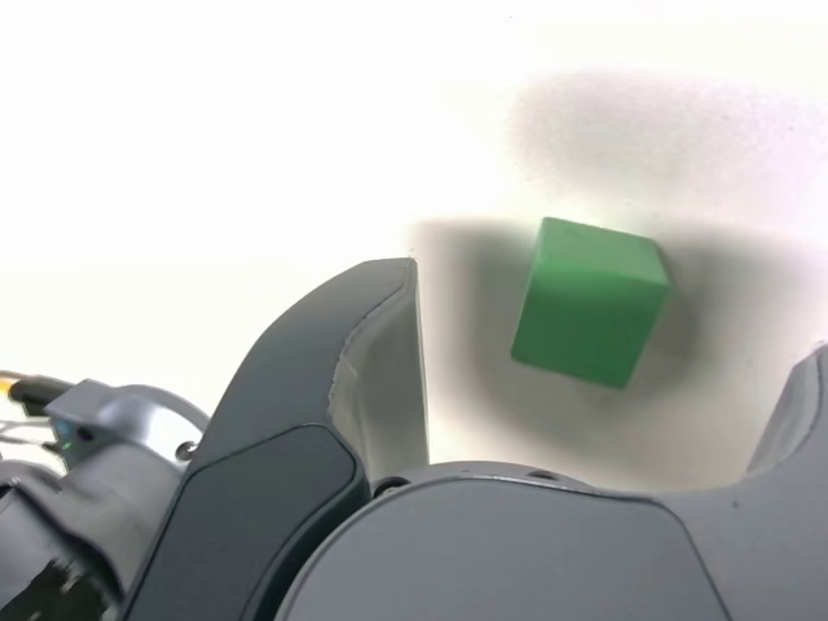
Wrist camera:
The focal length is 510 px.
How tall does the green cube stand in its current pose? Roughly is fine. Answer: 40 mm
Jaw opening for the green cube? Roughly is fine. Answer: 39 mm
